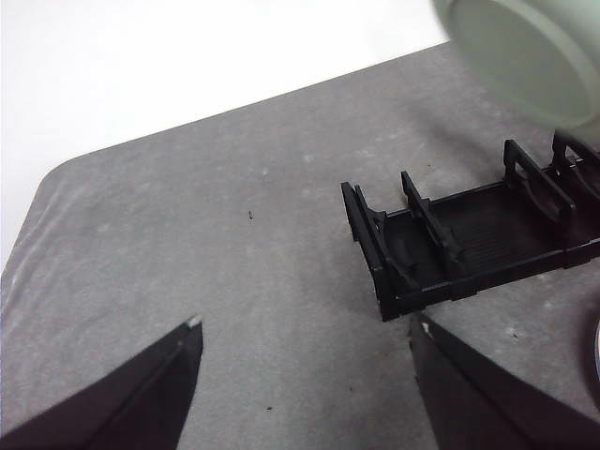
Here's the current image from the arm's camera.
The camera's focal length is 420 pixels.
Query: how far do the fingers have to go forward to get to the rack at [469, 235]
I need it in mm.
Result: 302
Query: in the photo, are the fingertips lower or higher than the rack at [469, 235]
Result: lower
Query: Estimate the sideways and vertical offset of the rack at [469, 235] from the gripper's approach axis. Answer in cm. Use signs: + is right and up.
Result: (16.5, -9.2)
